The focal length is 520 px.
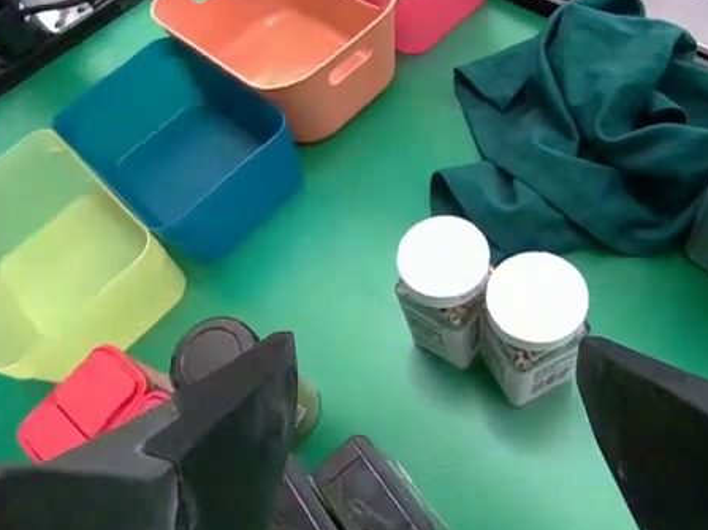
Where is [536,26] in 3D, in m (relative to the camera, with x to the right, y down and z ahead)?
(0.170, -0.223, 0.467)

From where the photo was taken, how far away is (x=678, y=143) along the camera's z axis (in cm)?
29.8

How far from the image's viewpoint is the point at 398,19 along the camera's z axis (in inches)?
17.51

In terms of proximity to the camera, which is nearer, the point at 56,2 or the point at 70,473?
the point at 70,473

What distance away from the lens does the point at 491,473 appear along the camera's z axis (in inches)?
11.53

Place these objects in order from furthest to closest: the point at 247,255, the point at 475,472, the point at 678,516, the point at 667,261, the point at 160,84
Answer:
the point at 160,84, the point at 247,255, the point at 667,261, the point at 475,472, the point at 678,516

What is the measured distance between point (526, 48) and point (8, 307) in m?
0.471

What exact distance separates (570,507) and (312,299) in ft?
0.697

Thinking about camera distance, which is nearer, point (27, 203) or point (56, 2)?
point (27, 203)

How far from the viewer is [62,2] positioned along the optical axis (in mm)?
626

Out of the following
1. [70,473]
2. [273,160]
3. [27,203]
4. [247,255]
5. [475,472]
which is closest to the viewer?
[70,473]

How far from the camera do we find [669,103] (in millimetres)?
324

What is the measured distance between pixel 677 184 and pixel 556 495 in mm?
202

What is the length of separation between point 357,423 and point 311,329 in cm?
7.5

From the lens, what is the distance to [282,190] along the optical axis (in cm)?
41.5

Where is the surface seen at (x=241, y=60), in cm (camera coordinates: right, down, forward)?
(-11.5, -21.0, 53.8)

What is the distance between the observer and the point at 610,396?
0.298ft

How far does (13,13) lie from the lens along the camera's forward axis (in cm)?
58.4

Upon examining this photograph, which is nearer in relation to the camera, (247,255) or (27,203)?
(247,255)

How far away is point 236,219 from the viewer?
397 mm

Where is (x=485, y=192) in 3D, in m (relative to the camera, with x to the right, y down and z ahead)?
(0.091, -0.050, 0.348)

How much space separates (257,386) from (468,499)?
0.250m

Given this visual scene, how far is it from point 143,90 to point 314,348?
0.307 m
